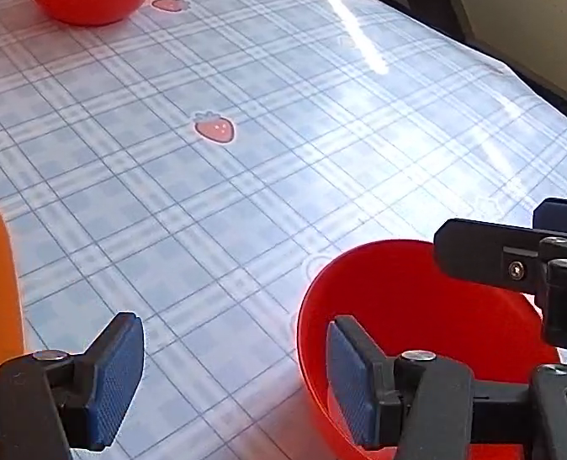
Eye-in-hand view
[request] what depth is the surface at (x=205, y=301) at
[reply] 27.3cm
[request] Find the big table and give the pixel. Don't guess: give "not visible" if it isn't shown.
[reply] (x=262, y=115)
